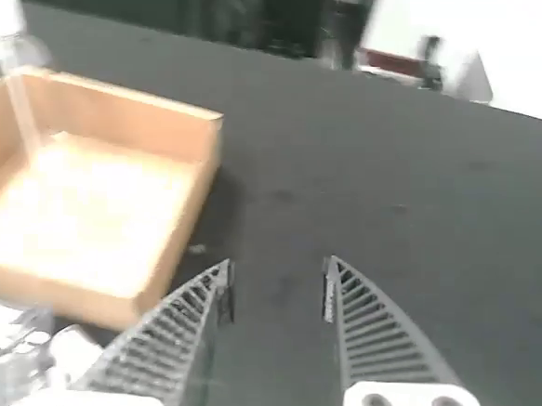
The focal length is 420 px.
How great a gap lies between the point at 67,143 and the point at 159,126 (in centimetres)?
7.7

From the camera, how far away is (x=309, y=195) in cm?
32.1

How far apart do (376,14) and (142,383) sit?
159.6 centimetres

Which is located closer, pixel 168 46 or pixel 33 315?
pixel 33 315

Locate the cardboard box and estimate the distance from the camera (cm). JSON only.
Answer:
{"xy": [99, 215], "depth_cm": 29.1}

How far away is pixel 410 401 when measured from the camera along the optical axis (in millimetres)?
75

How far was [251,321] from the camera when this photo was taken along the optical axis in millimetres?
257

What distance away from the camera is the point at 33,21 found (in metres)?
0.41

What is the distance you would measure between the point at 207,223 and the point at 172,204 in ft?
0.10

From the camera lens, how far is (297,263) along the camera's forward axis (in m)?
0.28

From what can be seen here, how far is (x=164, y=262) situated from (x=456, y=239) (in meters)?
0.21

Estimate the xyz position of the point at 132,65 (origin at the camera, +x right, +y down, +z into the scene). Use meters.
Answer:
(-0.126, -0.125, 0.388)

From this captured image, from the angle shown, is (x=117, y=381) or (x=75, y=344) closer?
(x=117, y=381)

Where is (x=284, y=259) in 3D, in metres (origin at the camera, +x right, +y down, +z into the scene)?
(0.010, 0.039, 0.285)

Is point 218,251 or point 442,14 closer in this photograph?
point 218,251

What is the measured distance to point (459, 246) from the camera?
0.31 m

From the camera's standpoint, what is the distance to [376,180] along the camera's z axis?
33.8 centimetres

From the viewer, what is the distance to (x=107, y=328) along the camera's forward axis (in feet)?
0.80
